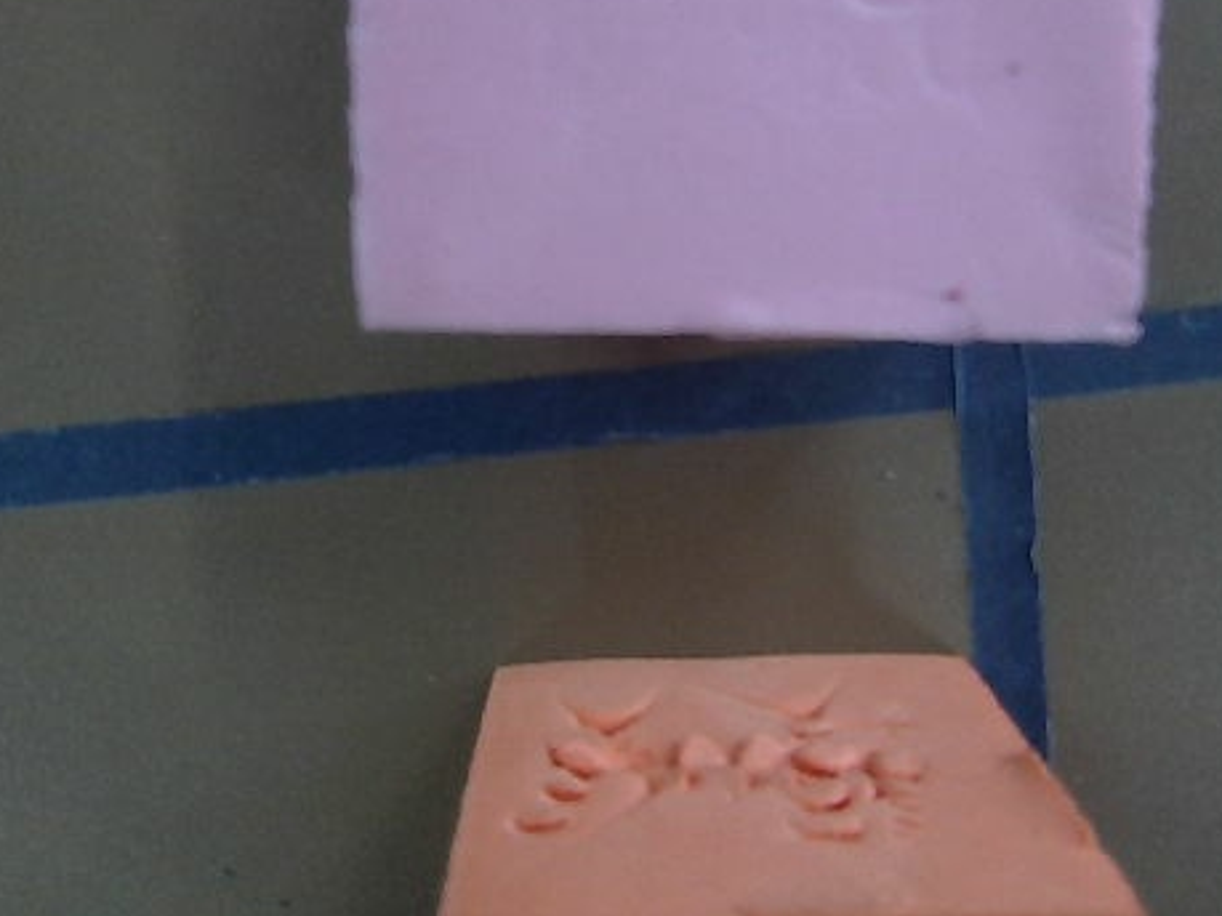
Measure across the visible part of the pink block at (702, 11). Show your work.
Actual span ≈ 6.1 cm
Endpoints: (352, 11), (1156, 11)
Span in pixels = 1156 − 352 = 804 px
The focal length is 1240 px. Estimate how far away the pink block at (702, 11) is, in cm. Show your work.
Depth = focal length × actual span / span in pixels = 1240 × 6.1 / 804 = 9.4 cm
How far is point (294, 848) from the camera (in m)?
0.16
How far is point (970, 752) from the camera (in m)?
0.14
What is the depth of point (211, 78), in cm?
14.8
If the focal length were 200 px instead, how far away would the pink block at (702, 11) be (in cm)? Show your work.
Depth = focal length × actual span / span in pixels = 200 × 6.1 / 804 = 1.5 cm
